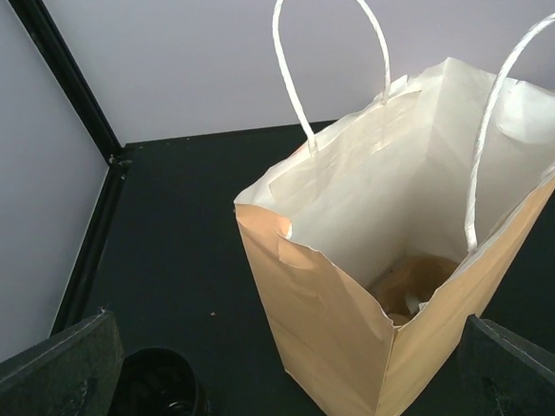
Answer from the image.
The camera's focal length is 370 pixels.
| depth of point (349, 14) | 56.7 cm |
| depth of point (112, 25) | 56.8 cm |
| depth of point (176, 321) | 45.8 cm |
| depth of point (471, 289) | 21.5 cm |
